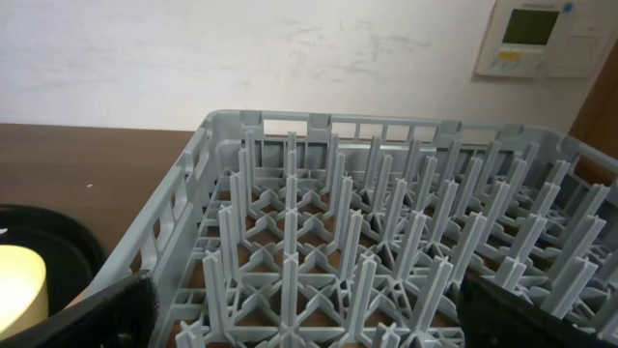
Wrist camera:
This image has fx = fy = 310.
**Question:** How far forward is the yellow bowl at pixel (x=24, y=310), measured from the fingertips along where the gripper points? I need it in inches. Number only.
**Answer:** 3.1

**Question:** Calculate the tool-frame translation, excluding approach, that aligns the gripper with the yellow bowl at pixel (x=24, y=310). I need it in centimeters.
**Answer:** 19.1 left, 10.2 down

